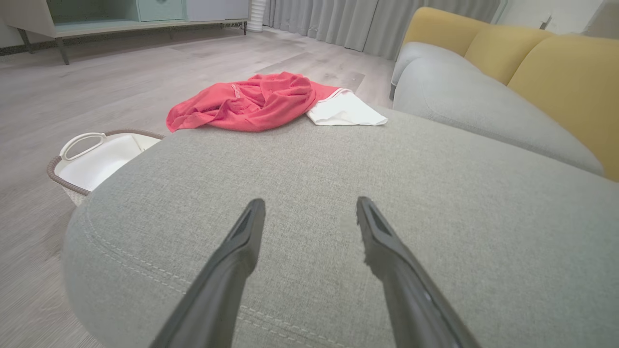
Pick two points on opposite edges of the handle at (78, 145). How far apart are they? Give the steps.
Real size: about 10.5 cm
Edge pixels: (60, 155), (102, 133)
Size in pixels = sqrt((102 - 60)^2 + (155 - 133)^2) = 47 px
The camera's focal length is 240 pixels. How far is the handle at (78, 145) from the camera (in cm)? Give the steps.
Distance from the camera = focal length * real size / size in pixels = 240 * 10.5 / 47 = 53.6 cm
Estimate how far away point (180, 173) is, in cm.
24.0
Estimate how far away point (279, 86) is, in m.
0.35
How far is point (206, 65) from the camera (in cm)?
167.9
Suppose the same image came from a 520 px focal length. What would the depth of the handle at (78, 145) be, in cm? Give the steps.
Distance from the camera = focal length * real size / size in pixels = 520 * 10.5 / 47 = 116.2 cm
